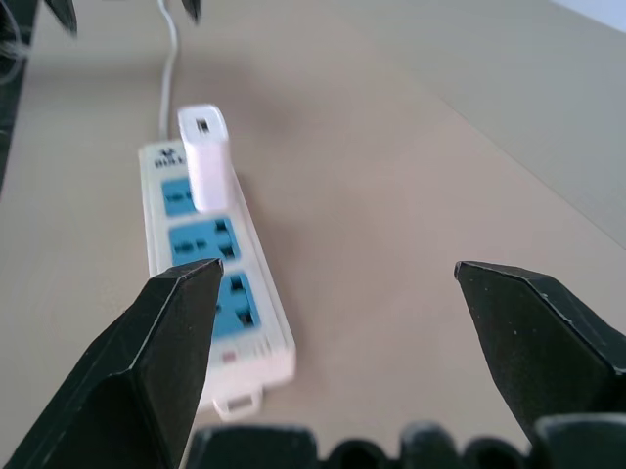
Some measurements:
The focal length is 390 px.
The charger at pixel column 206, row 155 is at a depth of 19.5 cm.
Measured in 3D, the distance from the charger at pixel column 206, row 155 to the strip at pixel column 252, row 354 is 9.9 cm.
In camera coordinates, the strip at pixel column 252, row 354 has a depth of 16.7 cm.
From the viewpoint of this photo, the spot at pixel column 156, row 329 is 6.3 cm away.
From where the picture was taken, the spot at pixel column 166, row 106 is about 36.7 cm away.
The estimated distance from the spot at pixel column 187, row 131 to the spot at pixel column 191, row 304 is 14.0 cm.
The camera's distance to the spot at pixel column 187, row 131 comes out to 19.6 cm.
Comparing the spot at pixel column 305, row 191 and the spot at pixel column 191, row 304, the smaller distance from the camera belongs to the spot at pixel column 191, row 304.
